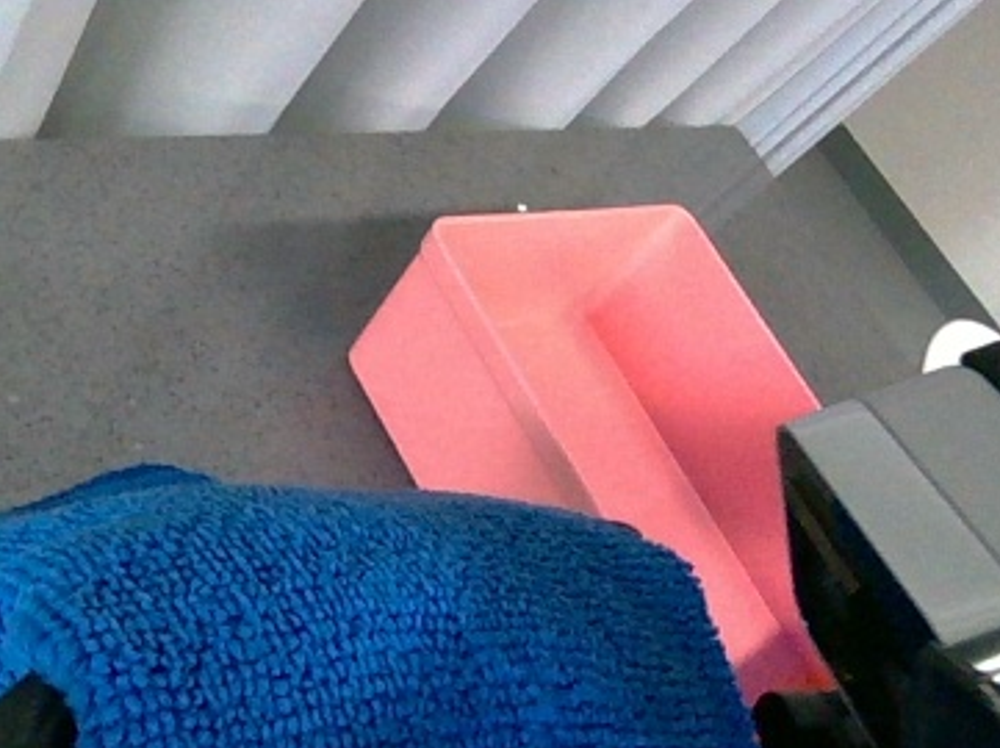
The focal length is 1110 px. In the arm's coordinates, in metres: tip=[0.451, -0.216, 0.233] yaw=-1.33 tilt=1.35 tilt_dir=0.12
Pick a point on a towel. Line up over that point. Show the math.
Towel: pixel (311, 743)
Where the gripper would land: (477, 704)
Offset right in the image: about -0.015 m
Offset up in the image: about -0.008 m
Image right, in the arm's axes = (cos(yaw), sin(yaw)) = (cos(-1.33), sin(-1.33)) = (0.238, -0.971)
Image up, in the arm's axes = (-sin(yaw), cos(yaw)) = (0.971, 0.238)
Move = offset right * image right + offset up * image up = -0.015 * (0.238, -0.971) + (-0.008) * (0.971, 0.238) = (-0.011, 0.013) m
New position = tip + move = (0.451, -0.216) + (-0.011, 0.013) = (0.440, -0.203) m
Distance to move = sqrt((-0.011)^2 + 0.013^2) = 0.017 m
Lined up to begin with (within 0.02 m)? 0.017 < 0.02, so yes
